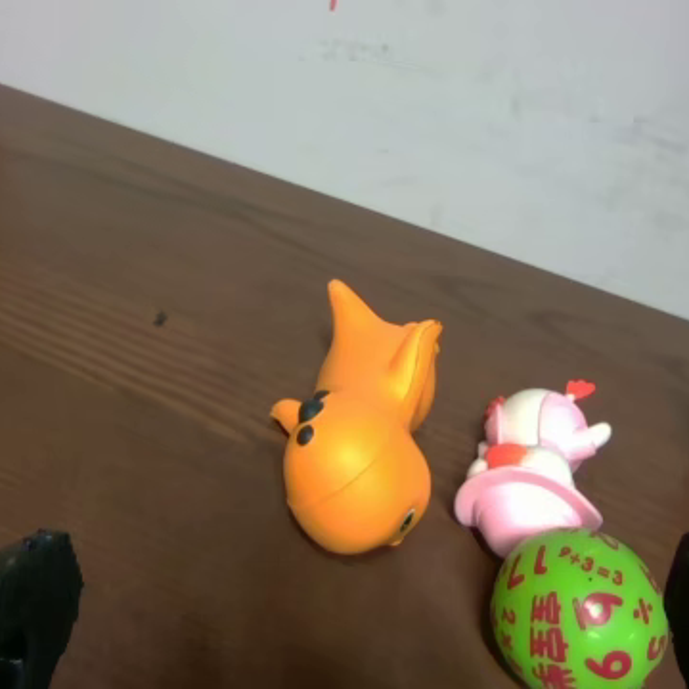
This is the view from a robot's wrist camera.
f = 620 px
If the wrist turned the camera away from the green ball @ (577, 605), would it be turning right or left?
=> left
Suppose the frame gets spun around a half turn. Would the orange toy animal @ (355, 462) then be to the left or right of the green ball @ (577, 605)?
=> right
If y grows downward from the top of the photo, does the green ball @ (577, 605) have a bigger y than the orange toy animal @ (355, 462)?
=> yes
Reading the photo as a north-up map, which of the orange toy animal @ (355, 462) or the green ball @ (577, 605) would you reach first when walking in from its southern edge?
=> the green ball
